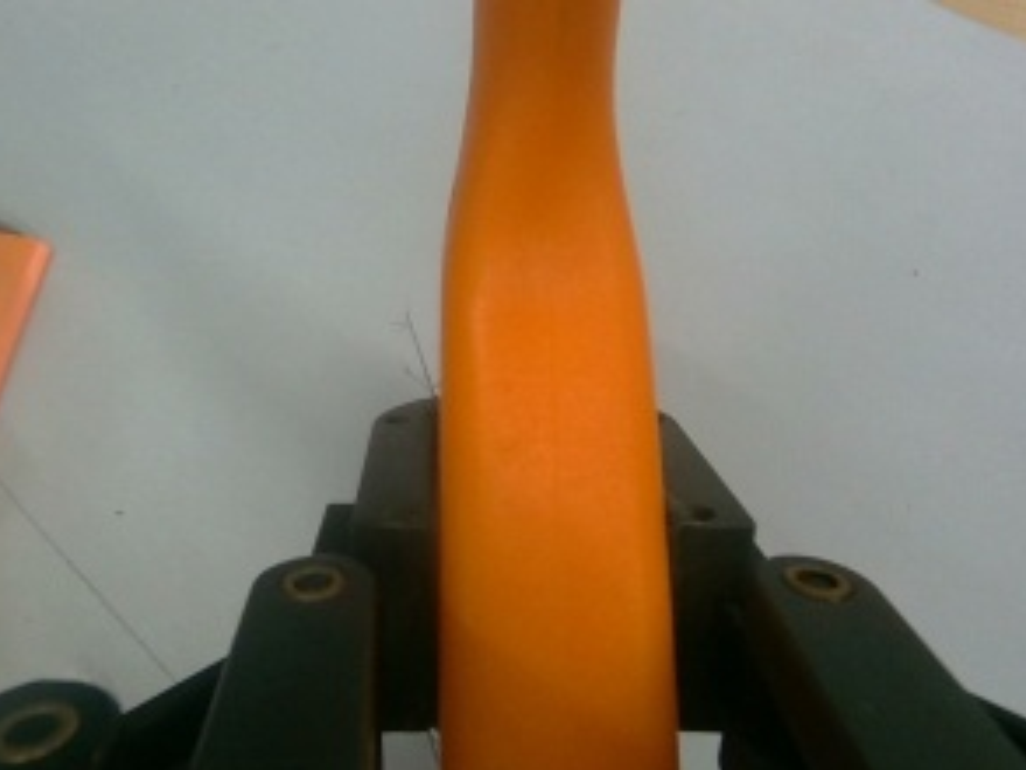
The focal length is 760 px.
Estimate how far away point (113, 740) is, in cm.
5.8
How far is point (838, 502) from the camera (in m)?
0.17
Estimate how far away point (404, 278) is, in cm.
20.6
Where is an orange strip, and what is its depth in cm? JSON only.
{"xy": [558, 614], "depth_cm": 7.4}
